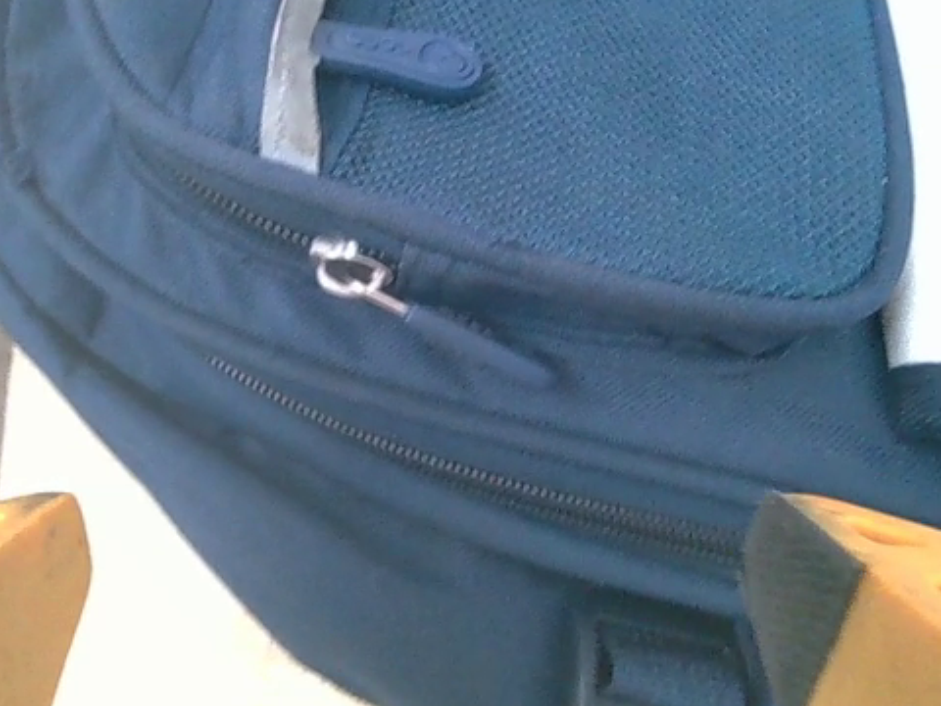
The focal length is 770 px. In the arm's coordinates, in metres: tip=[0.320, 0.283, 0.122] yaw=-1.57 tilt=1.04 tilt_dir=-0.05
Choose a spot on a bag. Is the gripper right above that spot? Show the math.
Bag: pixel (534, 340)
Going straight down, the gripper lands at: (391, 637)
Offset right in the image ≈ 0.022 m
Offset up in the image ≈ 0.041 m
Image right, in the arm's axes = (cos(yaw), sin(yaw)) = (cos(-1.57), sin(-1.57)) = (0.001, -1.000)
Image up, in the arm's axes = (-sin(yaw), cos(yaw)) = (1.000, 0.001)
Move = offset right · image right + offset up · image up = 0.022 · (0.001, -1.000) + 0.041 · (1.000, 0.001) = (0.041, -0.022) m
Goal = tip + move = (0.320, 0.283) + (0.041, -0.022) = (0.361, 0.261) m
Distance to move = √(0.041² + (-0.022)²) = 0.047 m
Lined up (within 0.02 m)? 0.047 ≥ 0.02, so no
